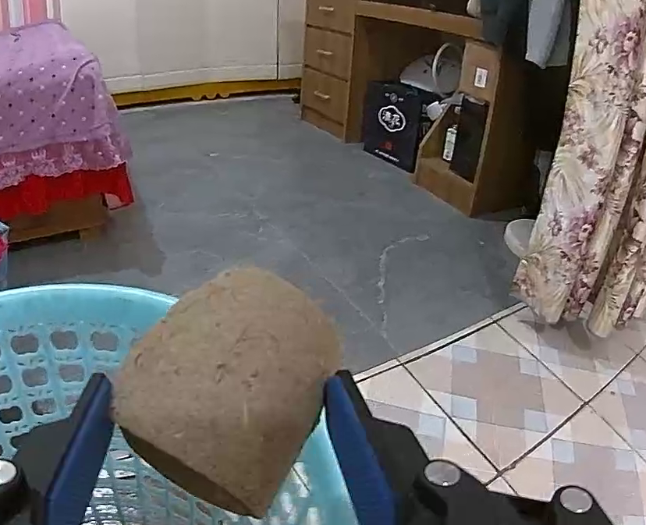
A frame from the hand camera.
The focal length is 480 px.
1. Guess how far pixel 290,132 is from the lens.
about 2.09 m
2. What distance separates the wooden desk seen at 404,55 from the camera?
about 1.88 m
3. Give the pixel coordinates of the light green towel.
not in view
